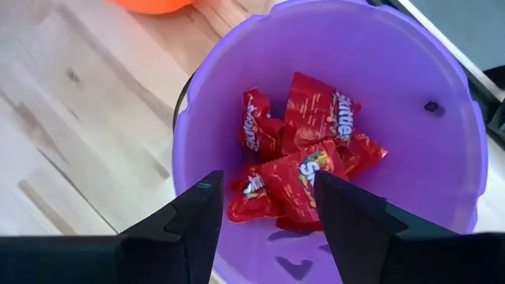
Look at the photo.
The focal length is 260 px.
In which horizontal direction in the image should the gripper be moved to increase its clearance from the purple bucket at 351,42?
left
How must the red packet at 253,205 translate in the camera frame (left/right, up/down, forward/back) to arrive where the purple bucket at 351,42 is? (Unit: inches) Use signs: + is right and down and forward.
(2.5, -4.6, -1.6)
